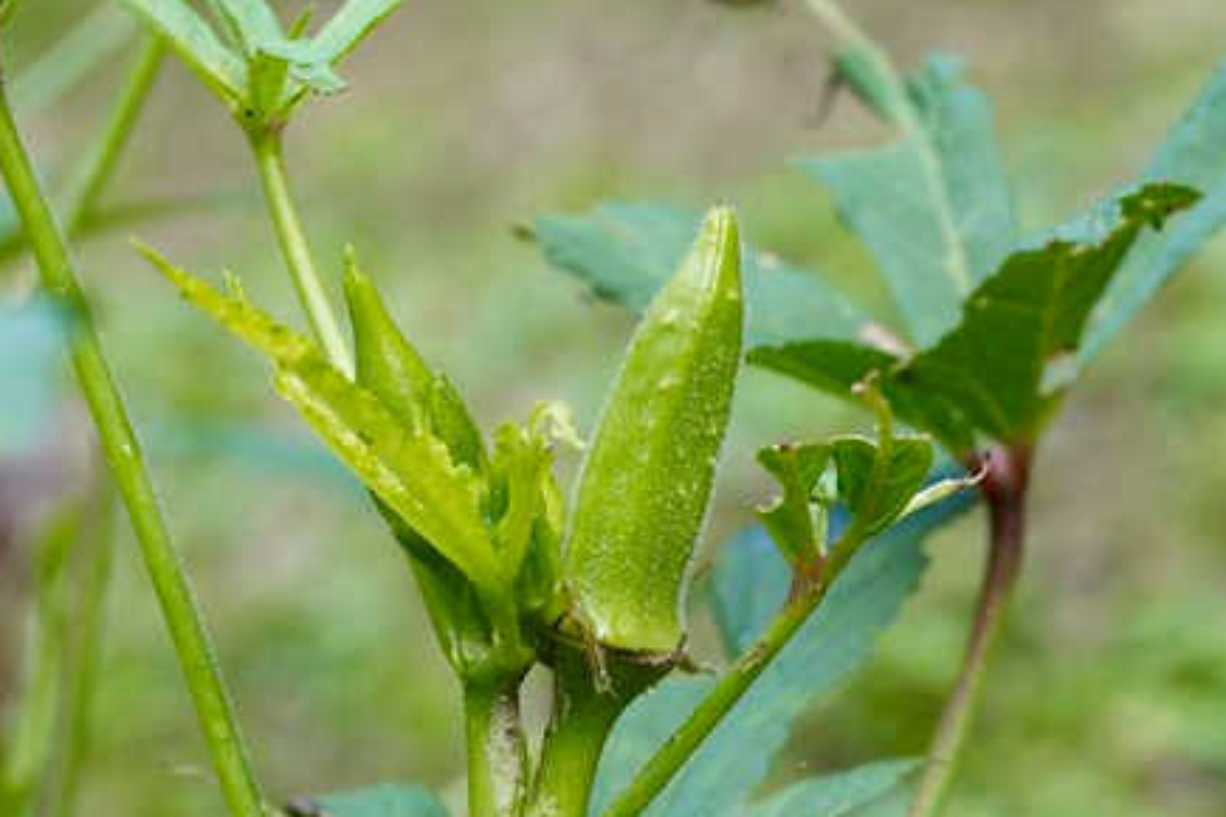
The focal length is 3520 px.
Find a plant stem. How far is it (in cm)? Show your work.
Location: (297, 243)
Endpoints: (257, 128), (348, 376)
Apparent size = sqrt((348 - 257)^2 + (376 - 128)^2) = 264 px
Actual size: about 4.3 cm
Distance = focal length * actual size / apparent size = 3520 * 4.3 / 264 = 57.3 cm
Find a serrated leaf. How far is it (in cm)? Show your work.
Location: (999, 331)
Endpoints: (835, 393), (1190, 201)
Apparent size = sqrt((1190 - 835)^2 + (393 - 201)^2) = 404 px
Actual size: about 7.9 cm
Distance = focal length * actual size / apparent size = 3520 * 7.9 / 404 = 68.8 cm
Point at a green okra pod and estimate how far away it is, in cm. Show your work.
Location: (660, 454)
Endpoints: (610, 646), (722, 212)
Apparent size = sqrt((722 - 610)^2 + (646 - 212)^2) = 448 px
Actual size: about 7.2 cm
Distance = focal length * actual size / apparent size = 3520 * 7.2 / 448 = 56.6 cm
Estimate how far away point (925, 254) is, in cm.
81.6
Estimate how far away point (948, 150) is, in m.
0.83
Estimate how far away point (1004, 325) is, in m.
0.68
